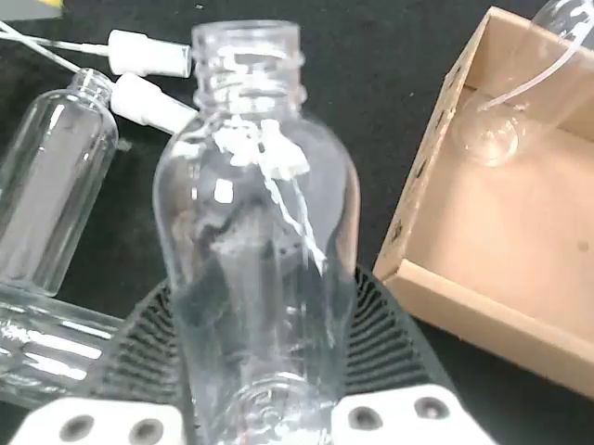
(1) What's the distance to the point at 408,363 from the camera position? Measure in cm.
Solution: 11.6 centimeters
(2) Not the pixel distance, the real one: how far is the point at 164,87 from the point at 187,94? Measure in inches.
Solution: 0.6 inches
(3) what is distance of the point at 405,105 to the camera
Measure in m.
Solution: 0.245 meters
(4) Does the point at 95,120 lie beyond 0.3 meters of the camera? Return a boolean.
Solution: False
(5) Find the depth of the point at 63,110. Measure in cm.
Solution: 20.0 centimeters
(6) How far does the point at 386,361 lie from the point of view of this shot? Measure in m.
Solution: 0.119 meters
